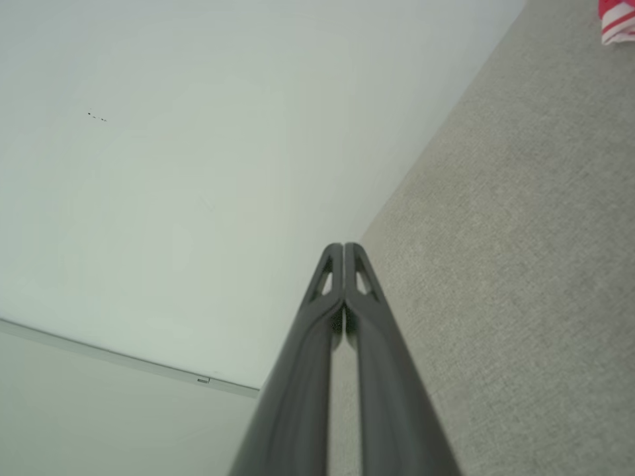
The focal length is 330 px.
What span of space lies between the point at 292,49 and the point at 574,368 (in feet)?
1.849

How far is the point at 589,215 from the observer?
0.159 meters

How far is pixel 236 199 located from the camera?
701 mm

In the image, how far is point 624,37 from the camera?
0.174 meters

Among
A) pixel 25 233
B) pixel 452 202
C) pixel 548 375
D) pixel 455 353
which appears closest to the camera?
pixel 548 375

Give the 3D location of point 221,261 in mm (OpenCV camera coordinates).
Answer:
(-233, 55, 803)

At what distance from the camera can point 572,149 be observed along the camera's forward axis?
0.183m

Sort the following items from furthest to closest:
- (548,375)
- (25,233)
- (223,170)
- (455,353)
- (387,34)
(25,233) > (223,170) > (387,34) > (455,353) > (548,375)

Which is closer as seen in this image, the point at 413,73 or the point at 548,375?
the point at 548,375

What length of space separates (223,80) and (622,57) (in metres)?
0.552

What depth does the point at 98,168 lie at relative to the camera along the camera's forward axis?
2.224 ft

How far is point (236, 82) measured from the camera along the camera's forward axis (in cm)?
56.8

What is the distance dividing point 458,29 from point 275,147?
0.370 m

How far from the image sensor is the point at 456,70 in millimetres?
526

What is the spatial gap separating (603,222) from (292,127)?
531 mm

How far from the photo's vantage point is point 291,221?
2.378 feet

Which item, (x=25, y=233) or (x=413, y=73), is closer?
(x=413, y=73)

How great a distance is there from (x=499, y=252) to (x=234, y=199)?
0.586 m

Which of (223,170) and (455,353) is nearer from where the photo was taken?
(455,353)

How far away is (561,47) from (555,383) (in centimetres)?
23.9

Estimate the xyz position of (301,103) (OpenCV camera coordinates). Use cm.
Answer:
(-2.9, -24.3, 57.9)

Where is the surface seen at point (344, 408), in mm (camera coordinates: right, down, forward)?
(27, 168, 317)

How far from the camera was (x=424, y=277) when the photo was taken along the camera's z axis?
0.272 m
